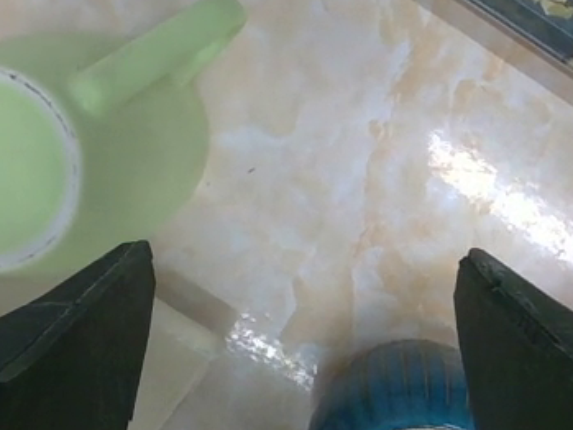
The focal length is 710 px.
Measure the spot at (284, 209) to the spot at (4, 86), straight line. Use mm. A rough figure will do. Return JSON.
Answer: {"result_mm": 130}
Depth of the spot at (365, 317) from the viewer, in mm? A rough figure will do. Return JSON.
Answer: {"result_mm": 293}
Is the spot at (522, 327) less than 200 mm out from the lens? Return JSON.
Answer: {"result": true}
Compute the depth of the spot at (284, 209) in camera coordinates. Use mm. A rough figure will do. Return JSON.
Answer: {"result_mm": 288}
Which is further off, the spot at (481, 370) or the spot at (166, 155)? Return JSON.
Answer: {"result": "spot at (166, 155)"}
